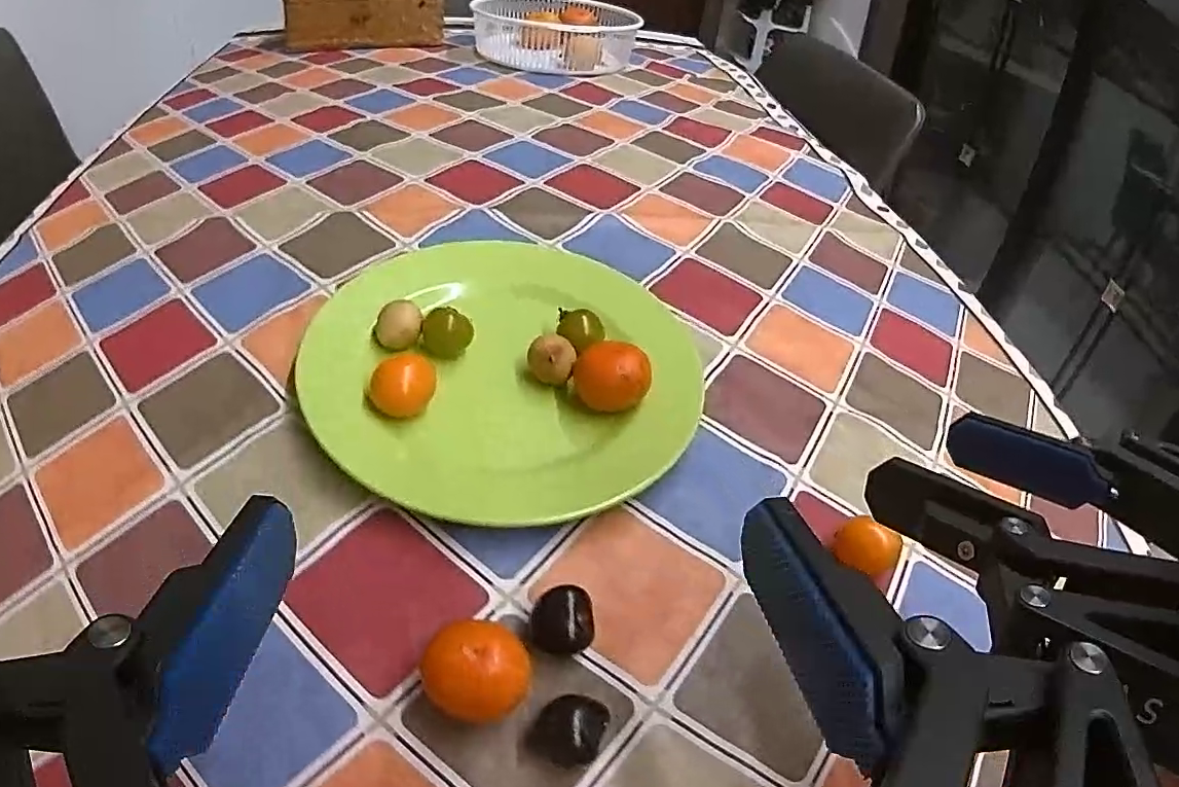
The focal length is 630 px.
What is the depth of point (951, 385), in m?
0.378
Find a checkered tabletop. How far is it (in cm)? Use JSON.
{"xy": [732, 211], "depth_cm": 54.2}
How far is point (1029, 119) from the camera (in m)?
1.129
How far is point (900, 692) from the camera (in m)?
0.060
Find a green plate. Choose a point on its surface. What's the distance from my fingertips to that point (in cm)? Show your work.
Where the fingertips would meet: at (516, 498), depth: about 13.1 cm
Green plate: at (495, 468), depth: about 29.6 cm
Forward = object depth - fingertip depth = 29.6 - 13.1 = 16.5 cm
Right of the fingertips: about -1.0 cm
Down from the fingertips: about 2.9 cm
Straight-line distance = sqrt(forward^2 + right^2 + down^2) = sqrt(16.5^2 + (-1.0)^2 + 2.9^2) = 16.8 cm
